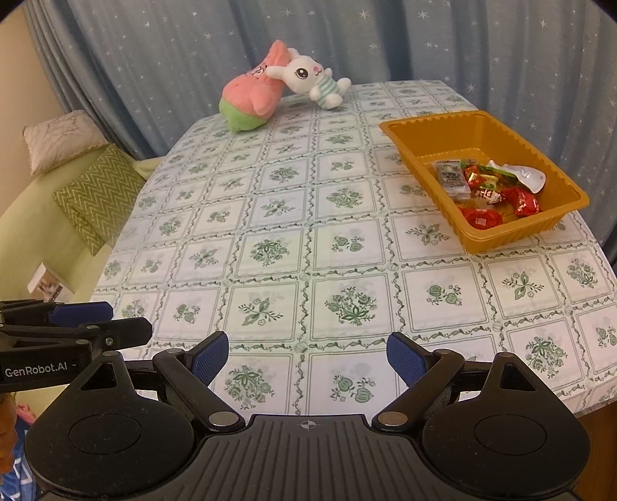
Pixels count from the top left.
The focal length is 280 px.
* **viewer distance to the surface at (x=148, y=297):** 37.3cm.
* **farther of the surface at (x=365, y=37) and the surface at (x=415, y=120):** The surface at (x=365, y=37).
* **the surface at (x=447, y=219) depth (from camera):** 33.2cm.
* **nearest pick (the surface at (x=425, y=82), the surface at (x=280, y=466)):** The surface at (x=280, y=466).
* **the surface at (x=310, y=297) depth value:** 31.7cm.
